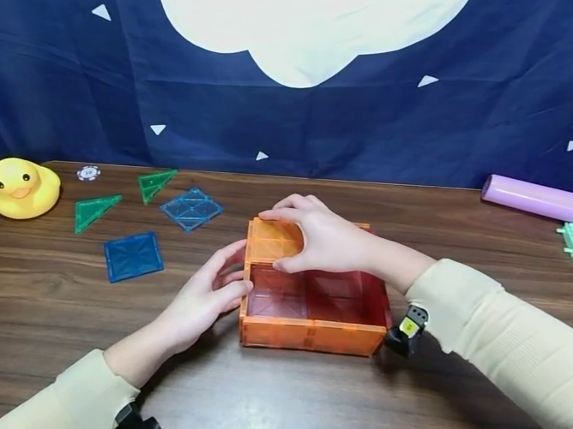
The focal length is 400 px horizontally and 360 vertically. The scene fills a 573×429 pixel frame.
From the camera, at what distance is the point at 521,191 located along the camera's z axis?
0.68 metres

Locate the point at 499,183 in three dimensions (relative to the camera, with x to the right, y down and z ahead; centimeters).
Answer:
(33.8, -5.6, 68.9)

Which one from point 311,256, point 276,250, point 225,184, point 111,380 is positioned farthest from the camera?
point 225,184

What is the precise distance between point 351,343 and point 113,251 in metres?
0.35

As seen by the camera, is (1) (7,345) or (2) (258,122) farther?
(2) (258,122)

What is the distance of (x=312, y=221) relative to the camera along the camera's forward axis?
45.6cm

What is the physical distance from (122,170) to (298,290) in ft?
1.33

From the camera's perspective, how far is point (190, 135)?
2.101 ft

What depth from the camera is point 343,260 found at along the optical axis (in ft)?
1.42

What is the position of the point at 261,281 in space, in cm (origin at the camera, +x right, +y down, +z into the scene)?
(-3.4, 10.1, 55.7)

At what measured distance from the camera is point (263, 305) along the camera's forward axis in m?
0.54

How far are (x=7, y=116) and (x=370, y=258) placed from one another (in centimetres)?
60.3

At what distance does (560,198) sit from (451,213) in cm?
15.1

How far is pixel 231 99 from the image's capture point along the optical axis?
57.2cm

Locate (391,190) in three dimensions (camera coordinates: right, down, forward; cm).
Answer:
(18.1, -4.8, 72.6)

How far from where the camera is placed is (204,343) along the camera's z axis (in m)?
0.49

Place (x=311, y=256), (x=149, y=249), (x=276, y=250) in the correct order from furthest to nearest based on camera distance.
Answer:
(x=149, y=249) → (x=276, y=250) → (x=311, y=256)

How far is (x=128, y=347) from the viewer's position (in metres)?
0.39

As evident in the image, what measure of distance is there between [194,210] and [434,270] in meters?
0.38

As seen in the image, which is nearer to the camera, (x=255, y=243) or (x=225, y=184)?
(x=255, y=243)

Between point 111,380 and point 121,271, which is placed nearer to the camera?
point 111,380

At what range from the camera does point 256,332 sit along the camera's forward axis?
0.46m

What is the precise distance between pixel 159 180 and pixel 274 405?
16.72 inches
